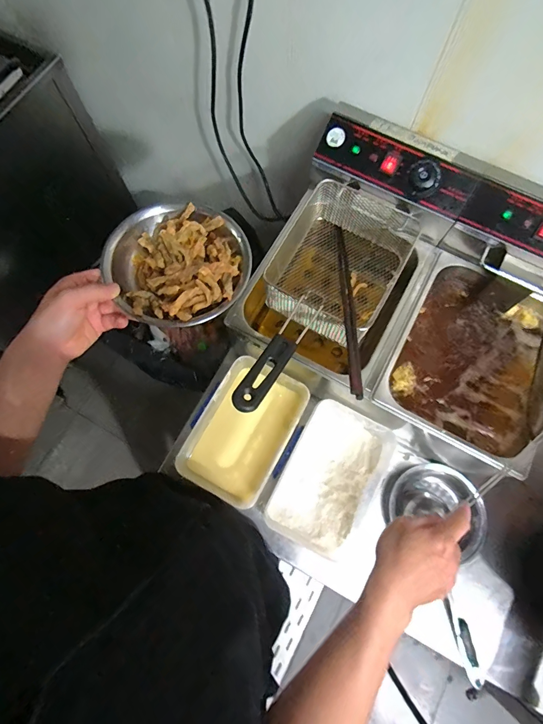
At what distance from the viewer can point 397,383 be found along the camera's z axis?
61.2 cm

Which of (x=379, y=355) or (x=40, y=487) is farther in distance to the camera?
(x=379, y=355)

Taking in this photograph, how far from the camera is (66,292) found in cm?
37.5

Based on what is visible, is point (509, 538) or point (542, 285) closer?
point (542, 285)

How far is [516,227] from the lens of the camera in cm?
57.3

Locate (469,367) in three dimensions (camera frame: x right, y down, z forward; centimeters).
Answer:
(34.5, 0.9, 62.3)

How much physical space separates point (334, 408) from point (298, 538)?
241mm

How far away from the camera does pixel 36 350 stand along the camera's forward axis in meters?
0.376

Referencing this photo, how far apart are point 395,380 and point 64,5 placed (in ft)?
4.081

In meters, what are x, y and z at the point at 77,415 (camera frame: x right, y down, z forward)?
(-0.755, 0.209, 1.386)

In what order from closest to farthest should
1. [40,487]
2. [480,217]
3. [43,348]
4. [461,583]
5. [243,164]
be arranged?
[40,487] < [43,348] < [480,217] < [461,583] < [243,164]

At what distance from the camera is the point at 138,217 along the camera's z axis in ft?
1.477

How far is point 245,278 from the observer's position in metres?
0.437

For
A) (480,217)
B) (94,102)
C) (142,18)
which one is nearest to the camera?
(480,217)

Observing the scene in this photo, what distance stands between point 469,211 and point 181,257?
1.564ft

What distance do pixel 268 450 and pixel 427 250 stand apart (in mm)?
476

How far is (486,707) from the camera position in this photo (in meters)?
0.999

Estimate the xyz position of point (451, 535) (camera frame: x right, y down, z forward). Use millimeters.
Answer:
(197, 190, 391)

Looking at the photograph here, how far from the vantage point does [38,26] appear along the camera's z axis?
94.0 centimetres

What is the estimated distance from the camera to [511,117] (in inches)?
22.28

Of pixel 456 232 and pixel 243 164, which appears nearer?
pixel 456 232

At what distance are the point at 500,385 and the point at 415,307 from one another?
19.5 cm

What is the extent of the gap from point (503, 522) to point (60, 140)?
4.512 feet
